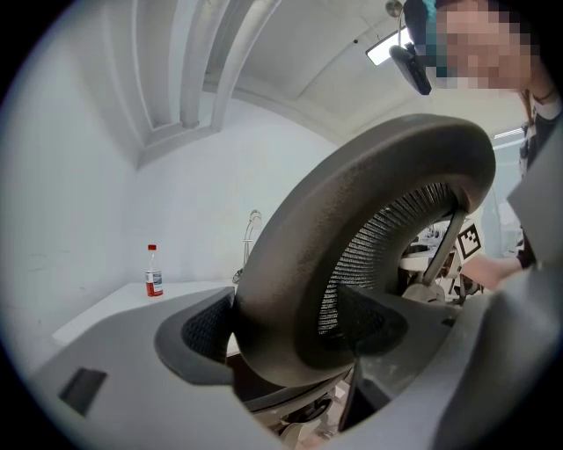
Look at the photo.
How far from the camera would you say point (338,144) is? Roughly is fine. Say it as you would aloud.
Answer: one thousand nine hundred seventy-seven millimetres
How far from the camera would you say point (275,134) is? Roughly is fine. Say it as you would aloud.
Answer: one thousand one hundred eighty millimetres
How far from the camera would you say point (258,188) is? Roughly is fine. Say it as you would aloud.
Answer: one thousand three millimetres
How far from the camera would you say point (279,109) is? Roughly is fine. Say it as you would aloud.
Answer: one thousand four hundred thirty-seven millimetres
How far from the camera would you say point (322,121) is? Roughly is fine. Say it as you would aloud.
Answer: one thousand eight hundred ninety-eight millimetres
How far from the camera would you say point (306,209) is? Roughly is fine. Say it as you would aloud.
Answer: seventy-six millimetres
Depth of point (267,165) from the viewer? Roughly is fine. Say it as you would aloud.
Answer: one thousand seventy-six millimetres
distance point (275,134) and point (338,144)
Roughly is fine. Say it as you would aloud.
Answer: one thousand three hundred sixty-nine millimetres
